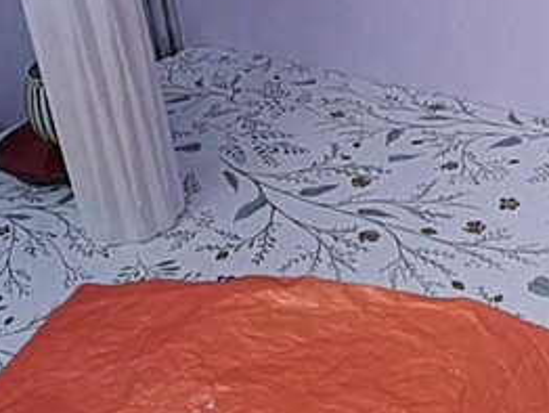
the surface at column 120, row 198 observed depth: 0.496 m.
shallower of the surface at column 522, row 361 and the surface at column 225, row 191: The surface at column 522, row 361.
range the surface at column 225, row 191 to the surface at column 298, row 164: 0.066 m.
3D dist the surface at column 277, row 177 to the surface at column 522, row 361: 0.278 m.
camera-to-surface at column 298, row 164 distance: 0.588 m.
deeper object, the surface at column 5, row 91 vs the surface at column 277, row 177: The surface at column 5, row 91.
